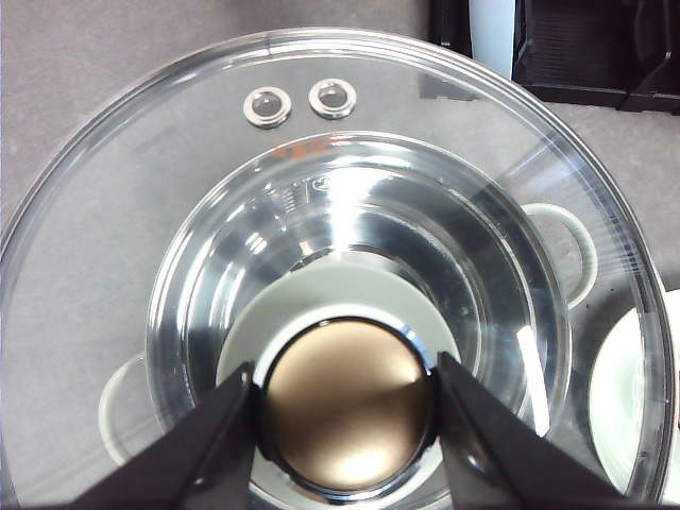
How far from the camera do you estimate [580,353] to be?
0.417 meters

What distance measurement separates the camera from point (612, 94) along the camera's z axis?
1.449ft

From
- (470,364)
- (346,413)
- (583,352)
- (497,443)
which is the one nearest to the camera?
(497,443)

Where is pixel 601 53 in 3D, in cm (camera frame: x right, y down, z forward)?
(23.4, -18.9, 45.7)

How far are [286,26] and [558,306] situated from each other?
37.1 cm

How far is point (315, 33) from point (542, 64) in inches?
13.79

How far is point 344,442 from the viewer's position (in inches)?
4.36

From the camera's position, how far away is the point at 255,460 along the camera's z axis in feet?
0.375

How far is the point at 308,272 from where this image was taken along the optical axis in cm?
13.4

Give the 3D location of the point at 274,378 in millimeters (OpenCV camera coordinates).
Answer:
(-18, 29, 111)

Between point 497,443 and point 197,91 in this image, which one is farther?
point 197,91

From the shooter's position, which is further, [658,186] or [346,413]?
[658,186]

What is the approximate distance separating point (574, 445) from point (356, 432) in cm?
35.7

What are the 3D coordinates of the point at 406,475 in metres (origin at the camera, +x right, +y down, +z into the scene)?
(0.012, 0.052, 0.114)

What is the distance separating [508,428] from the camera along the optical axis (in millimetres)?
90

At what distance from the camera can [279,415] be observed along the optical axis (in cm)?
11.0

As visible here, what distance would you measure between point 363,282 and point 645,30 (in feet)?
1.406

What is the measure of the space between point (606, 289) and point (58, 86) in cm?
52.1

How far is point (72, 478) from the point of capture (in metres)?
0.393

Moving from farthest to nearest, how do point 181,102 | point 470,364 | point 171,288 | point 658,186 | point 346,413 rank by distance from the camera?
point 658,186 → point 470,364 → point 171,288 → point 181,102 → point 346,413

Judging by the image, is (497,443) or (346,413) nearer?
(497,443)

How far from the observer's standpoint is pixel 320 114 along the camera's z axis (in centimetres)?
18.8

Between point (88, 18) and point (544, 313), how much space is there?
0.472 m
